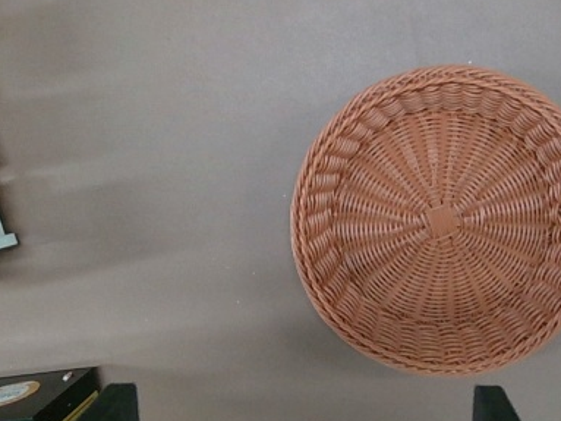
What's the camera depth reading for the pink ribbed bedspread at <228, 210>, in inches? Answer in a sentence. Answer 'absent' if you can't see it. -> absent
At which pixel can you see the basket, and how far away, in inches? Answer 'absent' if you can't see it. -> <448, 217>, 21.7 inches
